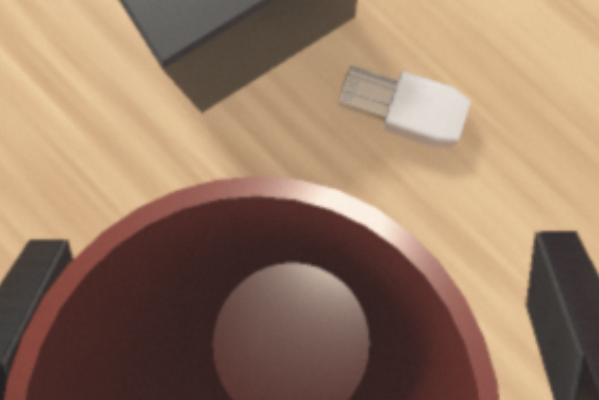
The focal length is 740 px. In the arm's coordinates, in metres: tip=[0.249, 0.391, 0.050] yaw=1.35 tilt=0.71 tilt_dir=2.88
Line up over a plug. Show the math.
Plug: at (407, 104)
Where the gripper would land if lowered straight down: (312, 267)
Offset right in the image ≈ 0.029 m
Offset up in the image ≈ 0.046 m
Image right, in the arm's axes = (cos(yaw), sin(yaw)) = (cos(1.35), sin(1.35)) = (0.219, 0.976)
Image up, in the arm's axes = (-sin(yaw), cos(yaw)) = (-0.976, 0.219)
Move = offset right * image right + offset up * image up = 0.029 * (0.219, 0.976) + 0.046 * (-0.976, 0.219) = (-0.039, 0.038) m
New position = tip + move = (0.249, 0.391) + (-0.039, 0.038) = (0.210, 0.429) m
Distance to move = sqrt((-0.039)^2 + 0.038^2) = 0.054 m
Lined up to begin with (within 0.02 m)? 0.054 >= 0.02, so no
